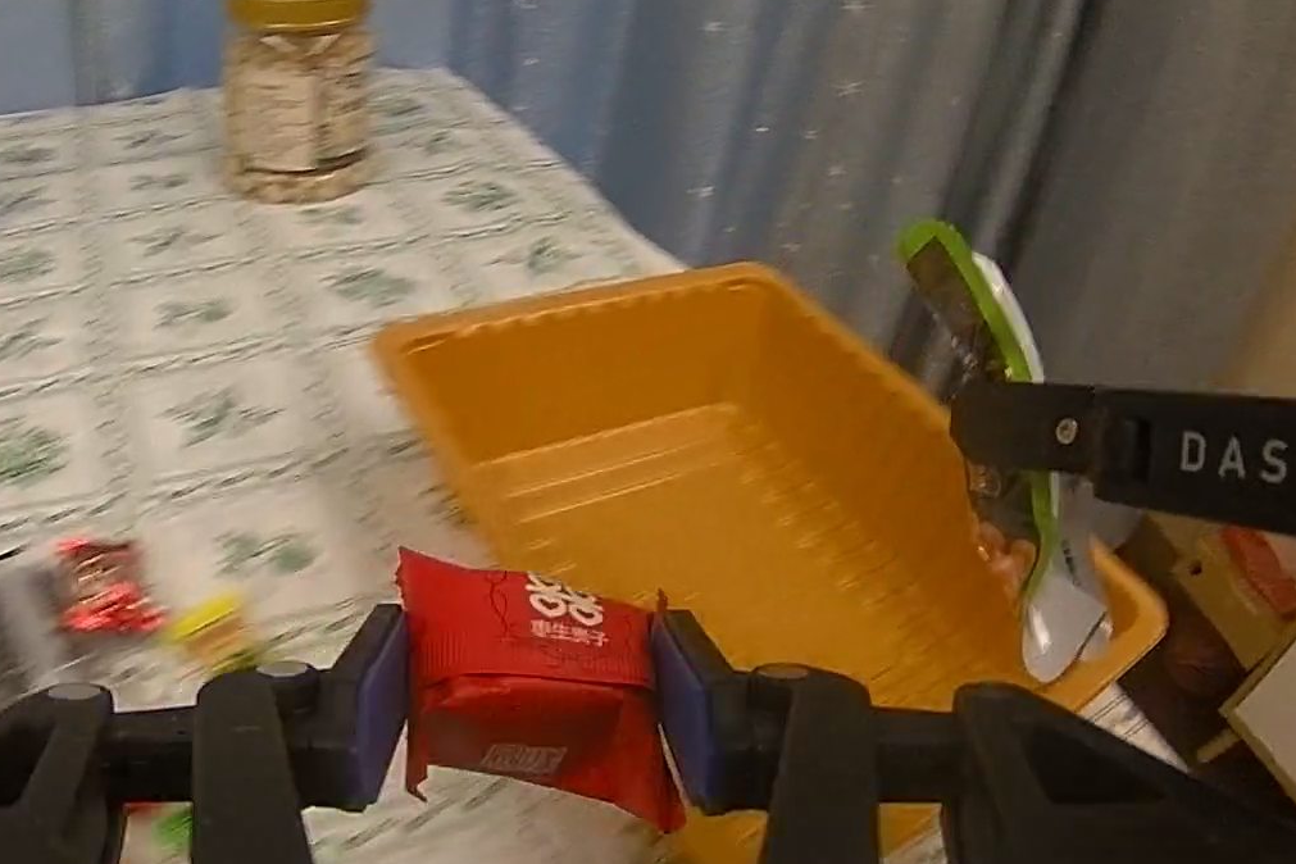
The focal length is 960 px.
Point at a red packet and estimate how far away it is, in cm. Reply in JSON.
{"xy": [530, 676], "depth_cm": 13.6}
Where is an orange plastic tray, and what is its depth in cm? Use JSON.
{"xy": [692, 439], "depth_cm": 46.4}
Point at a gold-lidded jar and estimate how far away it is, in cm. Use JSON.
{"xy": [301, 45], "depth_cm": 55.3}
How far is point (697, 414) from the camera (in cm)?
47.8
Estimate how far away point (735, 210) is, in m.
1.279
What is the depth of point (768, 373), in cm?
46.6
